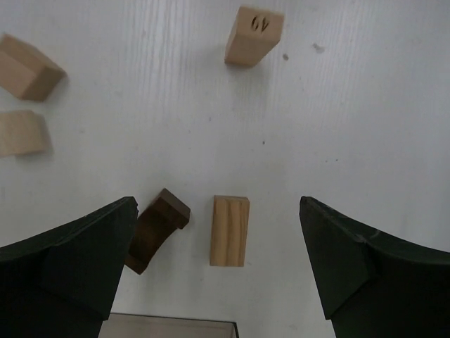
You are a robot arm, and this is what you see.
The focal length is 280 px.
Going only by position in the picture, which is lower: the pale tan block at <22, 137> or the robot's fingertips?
The robot's fingertips.
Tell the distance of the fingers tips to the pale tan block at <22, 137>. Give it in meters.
0.151 meters.
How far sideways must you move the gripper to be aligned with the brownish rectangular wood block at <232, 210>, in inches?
0.4 inches to the right.
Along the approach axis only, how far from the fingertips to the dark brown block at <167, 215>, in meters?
0.024 meters.
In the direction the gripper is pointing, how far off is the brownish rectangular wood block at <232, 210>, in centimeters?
3.7 centimeters.
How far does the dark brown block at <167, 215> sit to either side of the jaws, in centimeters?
3.8 centimeters to the left.
